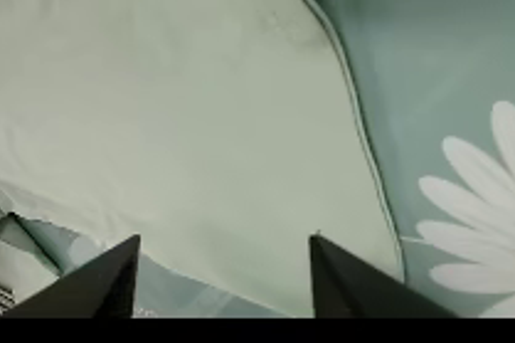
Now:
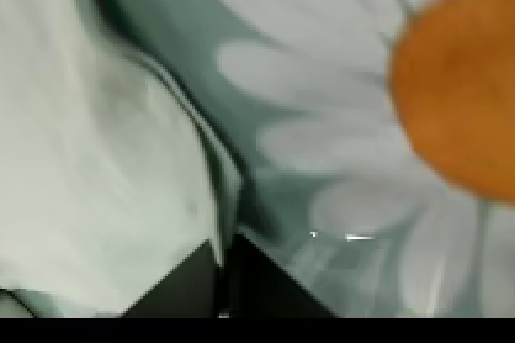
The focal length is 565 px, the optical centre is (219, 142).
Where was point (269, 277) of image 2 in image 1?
on the gripper
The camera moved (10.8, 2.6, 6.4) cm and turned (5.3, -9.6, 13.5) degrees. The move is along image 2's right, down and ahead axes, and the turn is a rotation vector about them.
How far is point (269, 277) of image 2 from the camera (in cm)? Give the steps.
Match in image 1: it moves with the camera, so can't triangulate
Depth ≈ 15.4 cm
